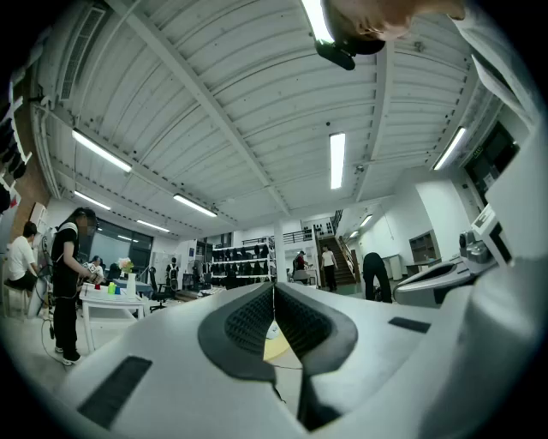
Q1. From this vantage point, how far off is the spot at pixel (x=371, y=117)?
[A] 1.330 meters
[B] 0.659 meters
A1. [A] 1.330 meters

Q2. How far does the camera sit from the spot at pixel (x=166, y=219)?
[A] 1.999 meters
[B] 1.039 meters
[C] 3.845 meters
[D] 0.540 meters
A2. [C] 3.845 meters

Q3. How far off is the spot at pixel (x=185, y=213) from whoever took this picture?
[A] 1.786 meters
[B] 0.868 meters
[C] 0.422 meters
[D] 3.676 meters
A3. [D] 3.676 meters

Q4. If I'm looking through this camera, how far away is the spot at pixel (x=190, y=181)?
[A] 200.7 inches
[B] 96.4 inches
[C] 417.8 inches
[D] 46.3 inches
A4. [B] 96.4 inches

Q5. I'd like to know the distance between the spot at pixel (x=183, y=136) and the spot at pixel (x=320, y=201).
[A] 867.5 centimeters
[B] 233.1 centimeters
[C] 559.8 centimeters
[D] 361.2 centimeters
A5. [D] 361.2 centimeters

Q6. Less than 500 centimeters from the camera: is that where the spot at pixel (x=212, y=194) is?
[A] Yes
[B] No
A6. [A] Yes

